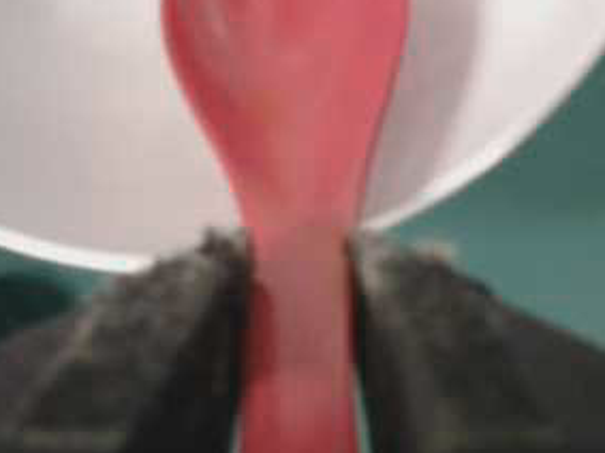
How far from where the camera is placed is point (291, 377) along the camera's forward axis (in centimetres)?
15.4

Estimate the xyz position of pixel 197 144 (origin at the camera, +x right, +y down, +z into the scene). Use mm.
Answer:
(-18, -15, 245)

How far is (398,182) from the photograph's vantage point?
219 mm

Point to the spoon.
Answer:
(285, 1)

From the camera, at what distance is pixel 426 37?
24.0 centimetres

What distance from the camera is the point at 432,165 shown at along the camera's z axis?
0.217m

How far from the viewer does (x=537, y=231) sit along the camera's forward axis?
0.281m

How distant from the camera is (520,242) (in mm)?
282

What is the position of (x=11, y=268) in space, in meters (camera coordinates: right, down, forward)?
(-0.062, 0.009, 0.298)

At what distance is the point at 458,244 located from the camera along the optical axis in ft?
0.930

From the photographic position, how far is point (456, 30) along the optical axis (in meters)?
0.235
